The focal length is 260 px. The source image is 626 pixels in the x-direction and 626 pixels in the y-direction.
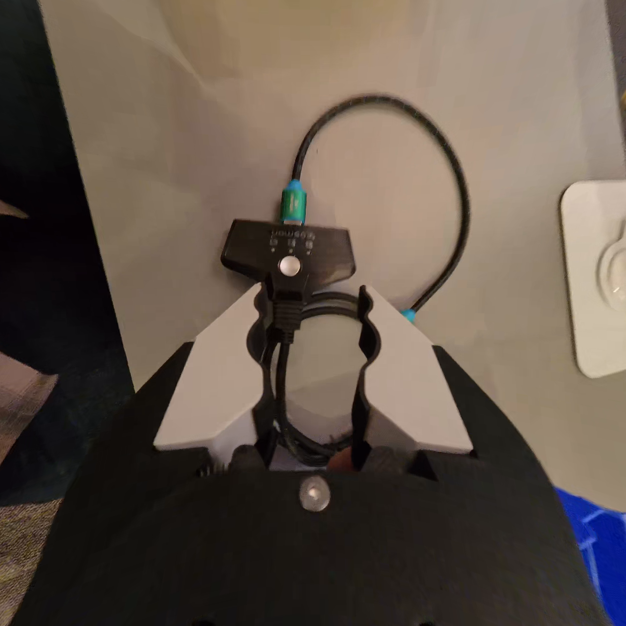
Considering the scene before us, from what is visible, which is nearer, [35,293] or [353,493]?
[353,493]

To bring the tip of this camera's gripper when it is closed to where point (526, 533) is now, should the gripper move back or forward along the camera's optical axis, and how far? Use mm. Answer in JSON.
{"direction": "back", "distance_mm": 105}

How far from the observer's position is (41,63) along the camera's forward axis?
0.20 meters

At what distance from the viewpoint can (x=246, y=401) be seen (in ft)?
0.23

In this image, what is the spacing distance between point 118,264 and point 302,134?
0.593 feet

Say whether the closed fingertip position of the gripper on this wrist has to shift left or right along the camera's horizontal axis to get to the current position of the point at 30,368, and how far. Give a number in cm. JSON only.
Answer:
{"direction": "left", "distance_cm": 20.6}

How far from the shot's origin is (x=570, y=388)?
0.30 meters

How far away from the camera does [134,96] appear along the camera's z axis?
194 mm

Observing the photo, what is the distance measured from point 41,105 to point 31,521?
3.660ft

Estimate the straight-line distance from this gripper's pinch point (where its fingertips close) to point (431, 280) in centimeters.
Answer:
15.7

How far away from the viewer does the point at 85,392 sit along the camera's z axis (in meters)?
0.21

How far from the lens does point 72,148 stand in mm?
222

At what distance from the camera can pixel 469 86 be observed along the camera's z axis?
0.27 metres

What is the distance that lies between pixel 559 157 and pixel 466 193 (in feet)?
0.48

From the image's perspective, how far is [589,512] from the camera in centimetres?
18.0

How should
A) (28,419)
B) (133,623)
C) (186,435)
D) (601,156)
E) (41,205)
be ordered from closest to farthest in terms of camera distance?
(133,623), (186,435), (28,419), (41,205), (601,156)

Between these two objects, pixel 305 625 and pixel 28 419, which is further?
pixel 28 419

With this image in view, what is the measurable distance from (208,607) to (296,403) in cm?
18.9

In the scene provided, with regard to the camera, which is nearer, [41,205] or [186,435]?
[186,435]

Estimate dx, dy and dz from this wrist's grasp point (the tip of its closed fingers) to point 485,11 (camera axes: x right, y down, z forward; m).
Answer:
(0.179, -0.299, 0.120)

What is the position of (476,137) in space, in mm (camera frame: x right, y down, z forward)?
(168, -181, 270)

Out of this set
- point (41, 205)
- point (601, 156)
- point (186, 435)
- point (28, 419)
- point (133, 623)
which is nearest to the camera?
point (133, 623)

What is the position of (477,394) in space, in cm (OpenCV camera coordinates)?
(4.7, 2.3, 7.5)

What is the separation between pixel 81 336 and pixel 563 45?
0.58 metres

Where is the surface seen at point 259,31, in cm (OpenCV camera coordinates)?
(-4.4, -23.2, 21.6)

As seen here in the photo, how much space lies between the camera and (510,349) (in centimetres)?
28.1

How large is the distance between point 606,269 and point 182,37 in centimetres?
48.2
